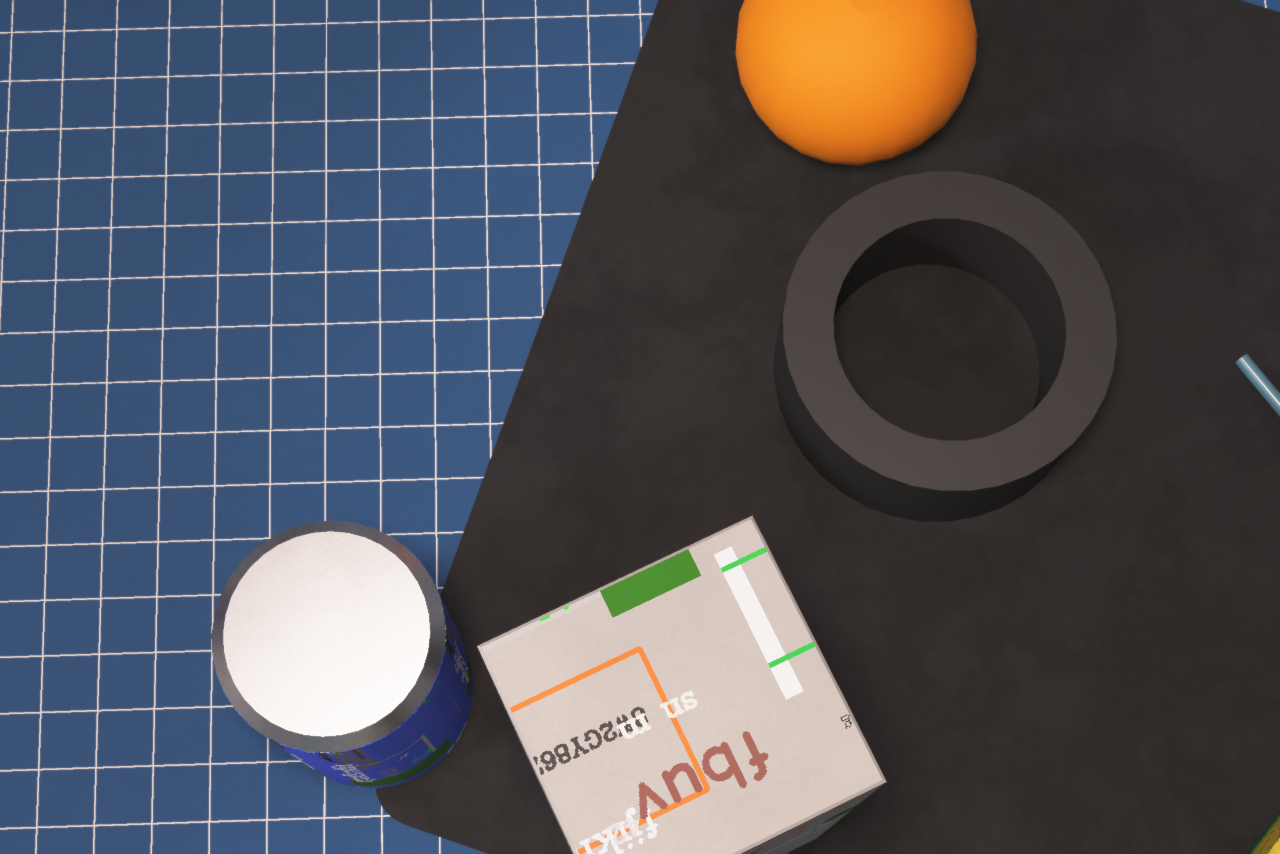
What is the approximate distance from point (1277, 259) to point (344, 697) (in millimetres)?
372

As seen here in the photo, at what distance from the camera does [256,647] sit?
615mm

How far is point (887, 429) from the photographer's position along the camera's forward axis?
0.708m

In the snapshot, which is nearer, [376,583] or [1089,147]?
[376,583]

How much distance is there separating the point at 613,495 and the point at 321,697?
169mm

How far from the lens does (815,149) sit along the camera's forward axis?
2.439ft

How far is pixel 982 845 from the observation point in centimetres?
72.2

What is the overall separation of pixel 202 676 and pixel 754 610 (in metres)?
0.273

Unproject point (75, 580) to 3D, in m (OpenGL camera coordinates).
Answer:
(-0.191, -0.052, -0.743)

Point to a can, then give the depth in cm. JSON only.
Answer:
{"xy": [343, 654], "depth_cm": 61.4}

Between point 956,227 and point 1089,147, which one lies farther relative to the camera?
point 1089,147

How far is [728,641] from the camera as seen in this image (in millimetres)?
527

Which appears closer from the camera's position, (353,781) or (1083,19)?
(353,781)

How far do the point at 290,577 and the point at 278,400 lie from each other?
0.151 meters

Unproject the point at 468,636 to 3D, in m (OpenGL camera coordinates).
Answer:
(-0.058, -0.071, -0.739)

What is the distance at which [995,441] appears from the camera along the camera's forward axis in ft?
2.319

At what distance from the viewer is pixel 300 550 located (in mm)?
622

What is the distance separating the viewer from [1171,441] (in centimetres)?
75.6
